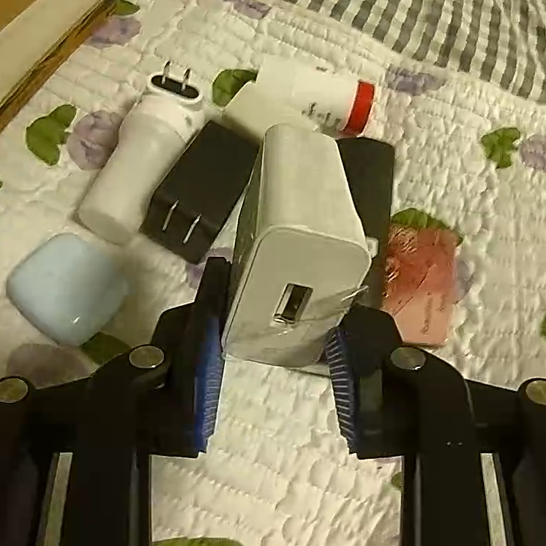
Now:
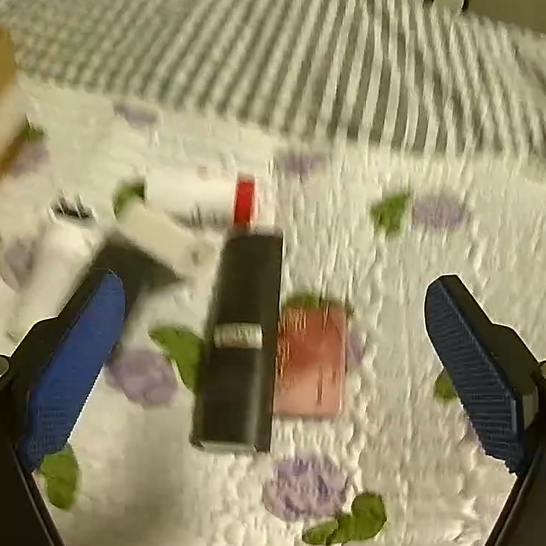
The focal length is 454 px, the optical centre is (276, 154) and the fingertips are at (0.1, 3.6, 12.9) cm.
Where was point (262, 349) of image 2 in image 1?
[373, 265]
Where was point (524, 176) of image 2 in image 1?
out of view
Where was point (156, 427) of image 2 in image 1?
[244, 343]
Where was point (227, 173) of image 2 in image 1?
[344, 75]
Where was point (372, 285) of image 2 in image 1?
[482, 214]
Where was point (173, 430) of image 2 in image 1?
[263, 348]
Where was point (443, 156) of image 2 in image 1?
out of view
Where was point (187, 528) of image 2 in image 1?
[267, 463]
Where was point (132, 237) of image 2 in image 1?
[242, 120]
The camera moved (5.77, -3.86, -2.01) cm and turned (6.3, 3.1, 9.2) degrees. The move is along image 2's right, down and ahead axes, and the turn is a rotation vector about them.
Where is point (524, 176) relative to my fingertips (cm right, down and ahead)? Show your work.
Same point in image 1: out of view, so can't triangulate
Depth ≈ 30.6 cm
Right of the camera ≈ 18.8 cm
Down from the camera ≈ 1.7 cm
Offset = (right, down, depth) - fingertips = (18.8, 1.7, 30.6) - (0.1, 3.6, 12.9) = (18.7, -1.9, 17.7) cm
Between the fingers? no
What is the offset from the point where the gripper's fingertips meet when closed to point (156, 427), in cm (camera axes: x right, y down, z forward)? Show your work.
Same point in image 1: (244, 343)
Lens distortion: too large to triangulate
Depth ≈ 21.5 cm
Right of the camera ≈ -6.8 cm
Down from the camera ≈ 15.4 cm
Offset = (right, down, depth) - fingertips = (-6.8, 15.4, 21.5) - (0.1, 3.6, 12.9) = (-6.9, 11.8, 8.6) cm
Between the fingers? no
